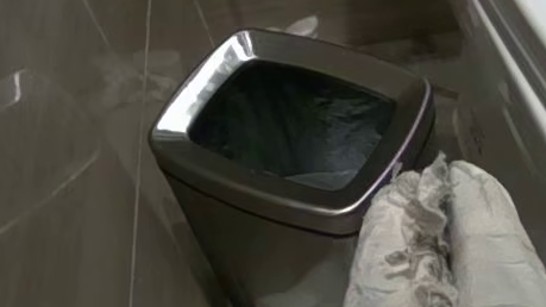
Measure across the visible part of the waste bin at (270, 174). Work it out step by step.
Physical size ≈ 27.4 cm
Endpoints: (219, 278), (335, 45)
Apparent size = √((335 − 219)² + (278 − 45)²) = 260 px
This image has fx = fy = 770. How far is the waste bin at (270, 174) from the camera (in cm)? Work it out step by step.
Distance from the camera = focal length × physical size ÷ apparent size = 770 × 27.4 ÷ 260 = 81.1 cm
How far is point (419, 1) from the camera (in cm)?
118.0
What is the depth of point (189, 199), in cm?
72.8
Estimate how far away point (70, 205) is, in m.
0.551
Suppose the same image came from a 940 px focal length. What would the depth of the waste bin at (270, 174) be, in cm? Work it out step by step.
Distance from the camera = focal length × physical size ÷ apparent size = 940 × 27.4 ÷ 260 = 99.1 cm
